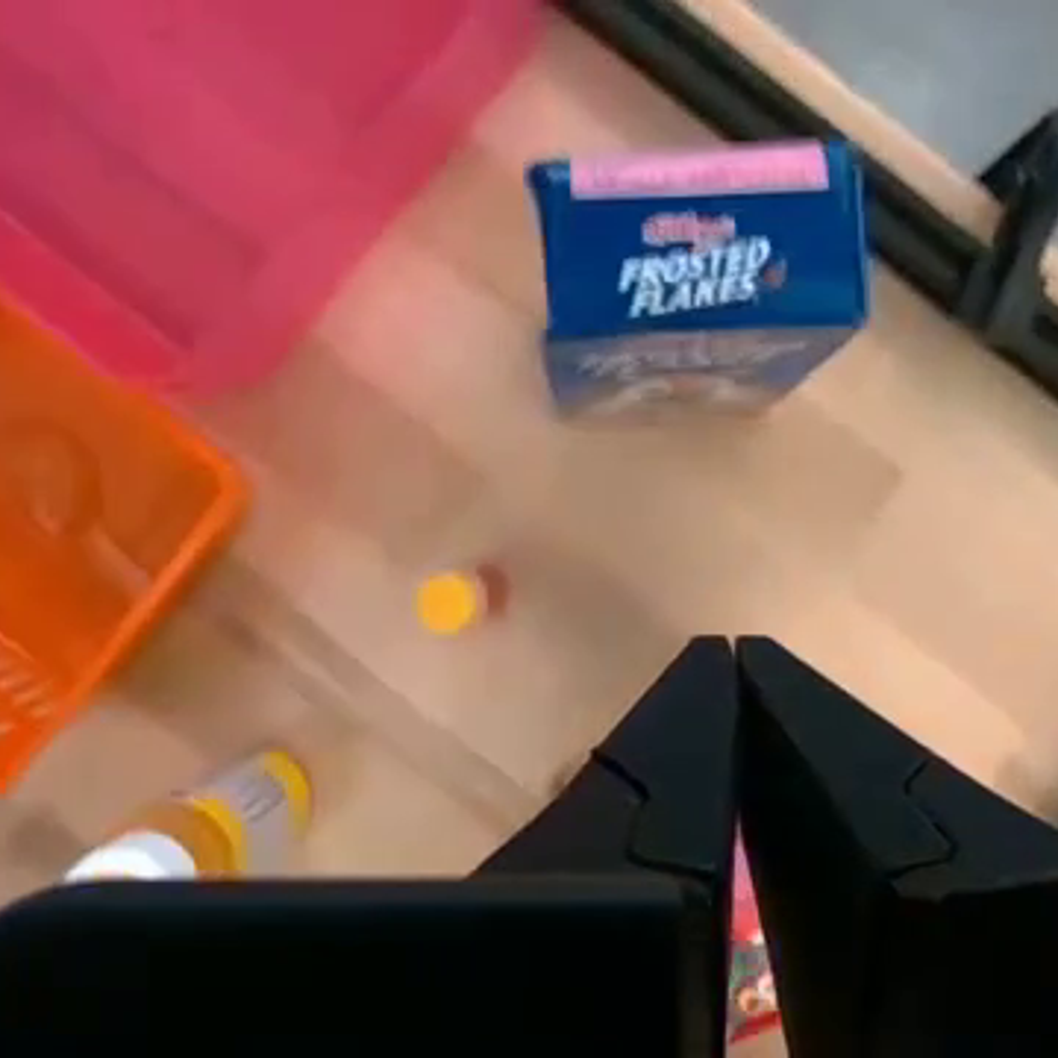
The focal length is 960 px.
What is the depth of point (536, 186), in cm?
19.8
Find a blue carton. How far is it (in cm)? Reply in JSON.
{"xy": [700, 263], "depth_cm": 19.7}
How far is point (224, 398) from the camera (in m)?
0.319
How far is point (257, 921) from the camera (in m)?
0.034
